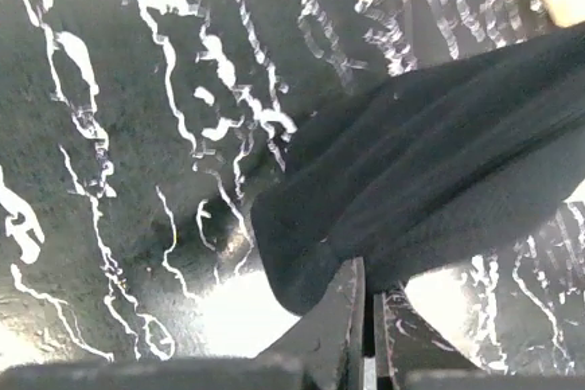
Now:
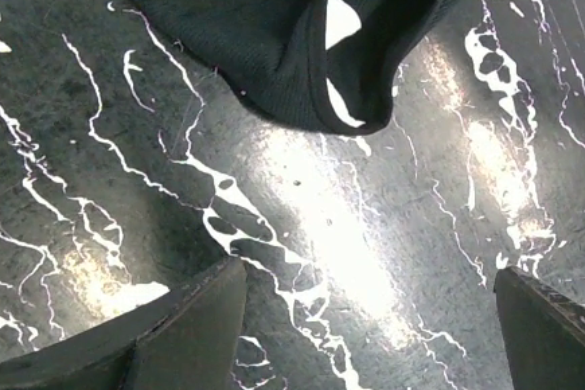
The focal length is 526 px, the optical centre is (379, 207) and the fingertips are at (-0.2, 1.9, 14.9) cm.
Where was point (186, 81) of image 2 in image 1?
[242, 228]
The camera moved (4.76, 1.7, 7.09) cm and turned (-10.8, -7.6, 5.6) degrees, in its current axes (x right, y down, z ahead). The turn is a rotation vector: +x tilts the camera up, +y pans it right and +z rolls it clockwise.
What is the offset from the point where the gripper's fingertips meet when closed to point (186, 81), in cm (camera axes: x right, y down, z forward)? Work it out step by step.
Same point in image 1: (242, 228)
Lens distortion: small
With the camera's turn undone = (242, 228) rotated by (10.8, 7.6, -5.6) degrees = (312, 139)
Disparity in x = 312 - 186 = 126 px
Pixels from centre = 312 - 379 = -67 px
Depth = (focal length * move right - pixels from centre * move ahead) / disparity = (526 * 4.76 - (-67) * 7.09) / 126 = (2503.76 - (-475.03)) / 126 = 2978.79 / 126 = 23.6 cm
Right of the camera = (x - centre x) * depth / focal length = (186 - 379) * 23.6 / 526 = -8.7 cm
Down from the camera = (y - centre y) * depth / focal length = (81 - 207) * 23.6 / 526 = -5.7 cm
Offset = (right, down, depth) - fingertips = (-8.7, -5.7, 23.6) - (-0.2, 1.9, 14.9) = (-8.5, -7.6, 8.7) cm
Would closing now pinch that exact spot? no
